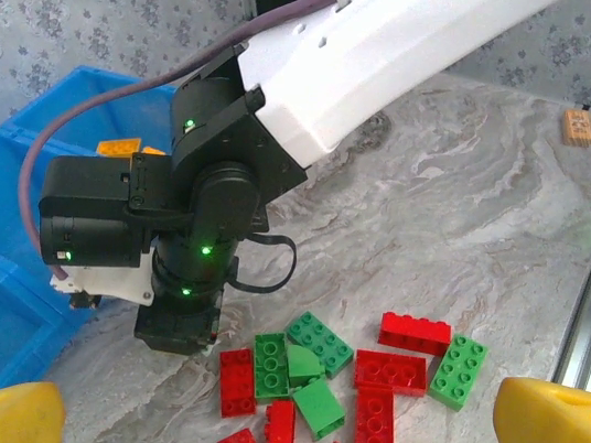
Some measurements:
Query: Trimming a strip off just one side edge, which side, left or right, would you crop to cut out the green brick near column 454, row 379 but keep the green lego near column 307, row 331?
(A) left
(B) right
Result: B
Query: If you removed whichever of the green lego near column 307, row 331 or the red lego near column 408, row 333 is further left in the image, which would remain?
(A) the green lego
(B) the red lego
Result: B
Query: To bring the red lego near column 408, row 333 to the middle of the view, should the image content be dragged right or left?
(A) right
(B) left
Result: B
